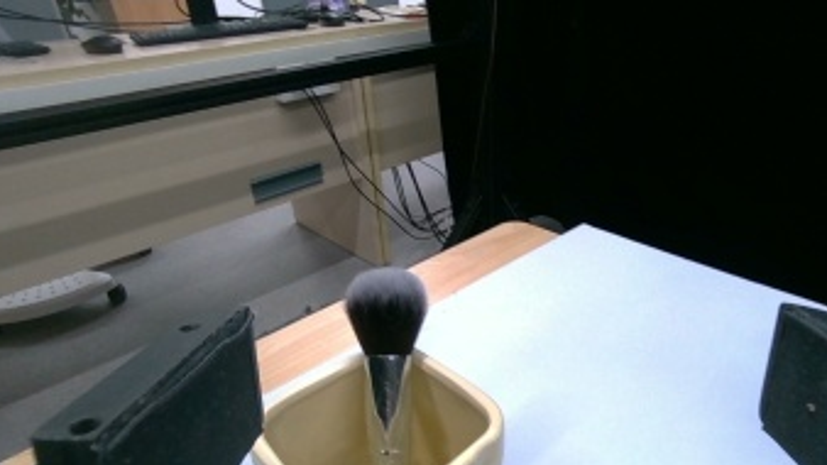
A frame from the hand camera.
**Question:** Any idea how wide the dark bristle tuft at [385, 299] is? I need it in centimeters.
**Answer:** 3.4 centimeters

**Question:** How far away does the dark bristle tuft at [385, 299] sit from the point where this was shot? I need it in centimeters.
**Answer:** 21.9 centimeters

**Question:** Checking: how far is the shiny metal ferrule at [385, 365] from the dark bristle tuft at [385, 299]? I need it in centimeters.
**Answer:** 2.8 centimeters

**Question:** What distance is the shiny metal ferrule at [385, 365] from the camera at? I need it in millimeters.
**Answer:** 225 millimeters

